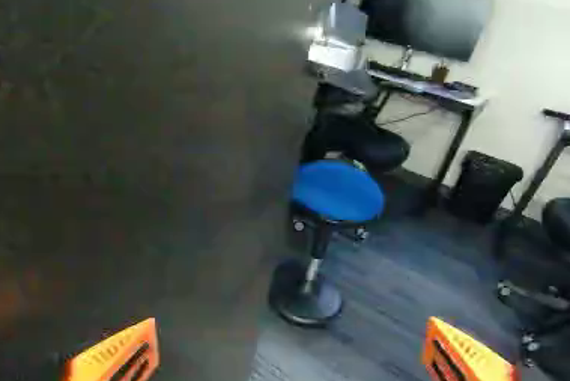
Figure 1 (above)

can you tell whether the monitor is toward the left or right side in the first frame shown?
right
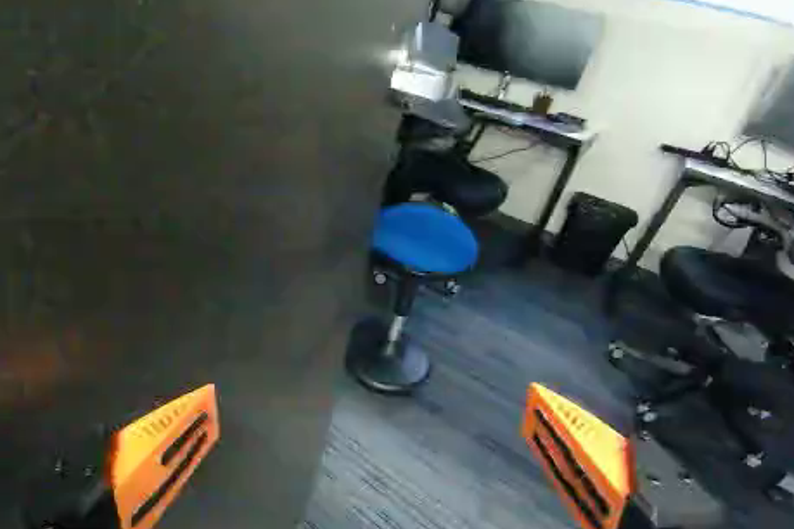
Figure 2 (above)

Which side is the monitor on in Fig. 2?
right
